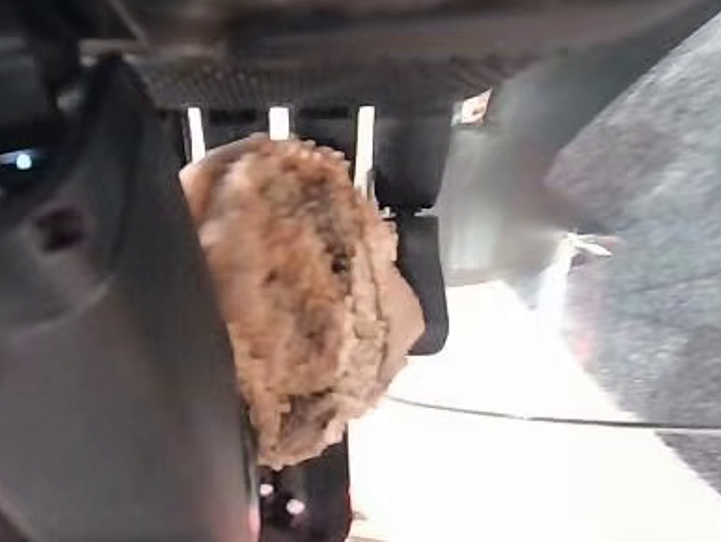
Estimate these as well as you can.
- Could you tell me how far apart the spot at <84, 498> and the spot at <189, 537> really are? Answer in a sentence.
- The actual distance between the spot at <84, 498> and the spot at <189, 537> is close to 18 millimetres.
- Could you tell me how far apart the spot at <69, 500> and the spot at <149, 321> really are? Answer in a sentence.
- The actual distance between the spot at <69, 500> and the spot at <149, 321> is close to 31 millimetres.
- Could you tell me how far apart the spot at <198, 105> and the spot at <88, 92> really are? Answer in a sentence.
- The actual distance between the spot at <198, 105> and the spot at <88, 92> is close to 28 millimetres.
- How much distance separates the camera from the spot at <149, 321>? Answer in a sentence.
- From where the picture was taken, the spot at <149, 321> is about 66 millimetres away.
- How far does the camera sit from the spot at <189, 537>? Answer in a sentence.
- The spot at <189, 537> is at a depth of 84 millimetres.
- I want to know how far the spot at <198, 105> is from the camera. Answer in a sentence.
- From where the picture was taken, the spot at <198, 105> is about 83 millimetres away.
